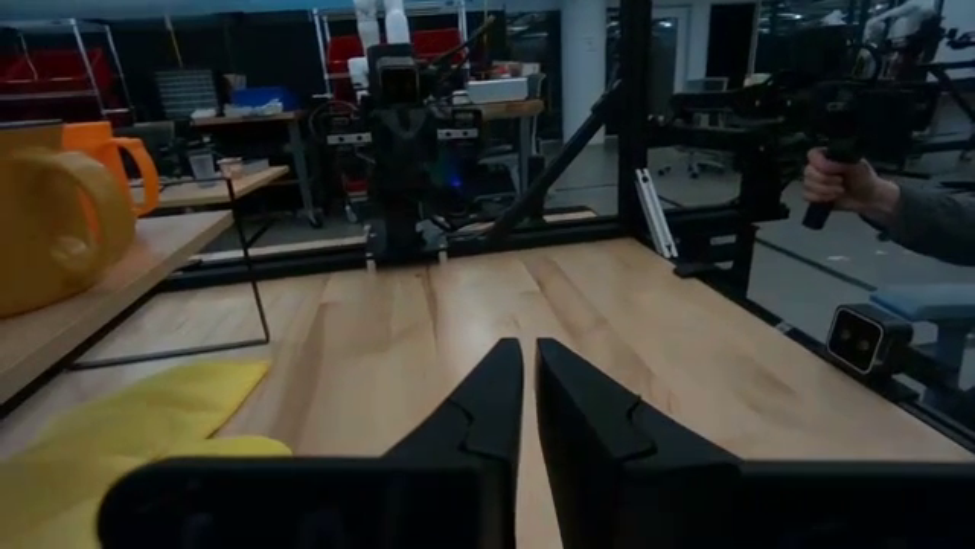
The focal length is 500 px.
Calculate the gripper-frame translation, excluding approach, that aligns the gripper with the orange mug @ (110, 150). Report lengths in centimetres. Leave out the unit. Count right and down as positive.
[-30.7, -2.1]
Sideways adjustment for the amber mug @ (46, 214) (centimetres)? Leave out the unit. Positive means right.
-25.5
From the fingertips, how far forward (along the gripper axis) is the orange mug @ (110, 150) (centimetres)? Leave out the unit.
29.4
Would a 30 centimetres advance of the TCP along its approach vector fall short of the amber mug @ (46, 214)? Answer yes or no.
no
